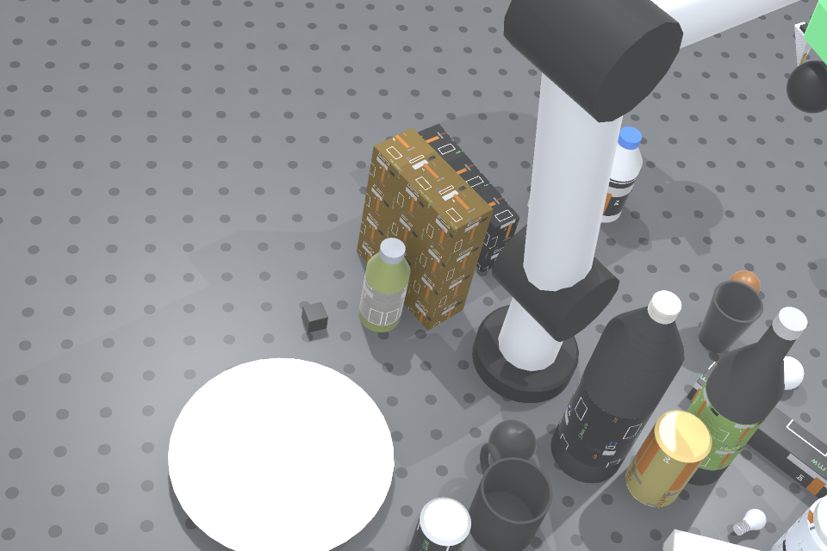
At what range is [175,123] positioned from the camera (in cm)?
160.4

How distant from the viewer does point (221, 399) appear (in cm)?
133.4

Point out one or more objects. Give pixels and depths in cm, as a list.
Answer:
- box (425, 224): 133.5 cm
- mug (511, 499): 131.9 cm

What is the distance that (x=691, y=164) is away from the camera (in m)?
1.699

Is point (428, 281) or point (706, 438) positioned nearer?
point (706, 438)

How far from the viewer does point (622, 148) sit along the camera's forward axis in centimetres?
151.0

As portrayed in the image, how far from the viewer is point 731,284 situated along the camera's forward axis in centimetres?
146.0

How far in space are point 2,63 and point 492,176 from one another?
2.366 ft

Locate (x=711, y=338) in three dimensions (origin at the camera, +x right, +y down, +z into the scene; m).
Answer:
(0.387, 0.082, 1.474)

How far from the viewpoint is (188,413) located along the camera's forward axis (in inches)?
51.55

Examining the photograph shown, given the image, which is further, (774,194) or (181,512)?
(774,194)

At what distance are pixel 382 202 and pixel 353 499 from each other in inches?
14.26

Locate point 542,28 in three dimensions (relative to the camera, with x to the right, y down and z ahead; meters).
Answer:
(0.103, -0.198, 0.909)

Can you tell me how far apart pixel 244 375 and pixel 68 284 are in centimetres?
26.2

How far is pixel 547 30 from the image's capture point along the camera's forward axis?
90.6cm

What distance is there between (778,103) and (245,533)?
1103mm

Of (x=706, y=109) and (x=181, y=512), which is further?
(x=706, y=109)

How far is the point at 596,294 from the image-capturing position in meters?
1.263
